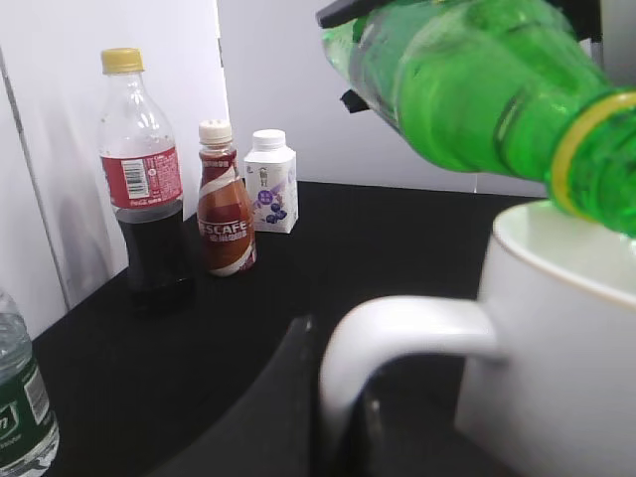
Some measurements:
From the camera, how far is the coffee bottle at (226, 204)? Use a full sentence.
Looking through the camera, the coffee bottle at (226, 204) is about 20.4 in away.
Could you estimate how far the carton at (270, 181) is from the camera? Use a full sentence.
By my estimate, the carton at (270, 181) is 24.6 in from the camera.
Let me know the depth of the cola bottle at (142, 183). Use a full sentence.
Relative to the camera, the cola bottle at (142, 183) sits at a depth of 16.7 in.
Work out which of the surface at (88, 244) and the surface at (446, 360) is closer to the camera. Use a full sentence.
Out of the surface at (88, 244) and the surface at (446, 360), closest to the camera is the surface at (446, 360).
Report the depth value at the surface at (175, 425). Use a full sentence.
The z-distance from the camera to the surface at (175, 425) is 13.6 in.
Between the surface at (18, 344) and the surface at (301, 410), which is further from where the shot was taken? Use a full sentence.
For the surface at (301, 410) versus the surface at (18, 344), the deeper object is the surface at (18, 344).
